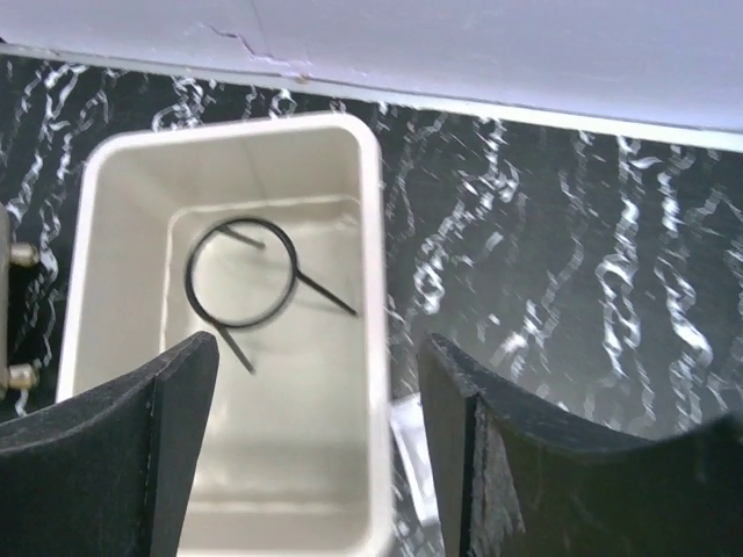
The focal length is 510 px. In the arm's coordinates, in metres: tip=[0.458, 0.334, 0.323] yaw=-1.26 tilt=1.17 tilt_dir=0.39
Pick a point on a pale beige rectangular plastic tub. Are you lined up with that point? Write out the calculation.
Pale beige rectangular plastic tub: pixel (290, 498)
Where the gripper would land if lowered vertically: (372, 387)
Error right in the picture ≈ -0.087 m
Error up in the picture ≈ -0.078 m
Picture right, in the arm's axes = (cos(yaw), sin(yaw)) = (cos(-1.26), sin(-1.26)) = (0.306, -0.952)
Picture up, in the arm's axes = (-sin(yaw), cos(yaw)) = (0.952, 0.306)
Move = error right · picture right + error up · picture up = -0.087 · (0.306, -0.952) + (-0.078) · (0.952, 0.306) = (-0.101, 0.059) m
Target = tip + move = (0.458, 0.334) + (-0.101, 0.059) = (0.357, 0.393) m
Distance to move = √((-0.101)² + 0.059²) = 0.117 m
Lined up (within 0.02 m)? 0.117 ≥ 0.02, so no
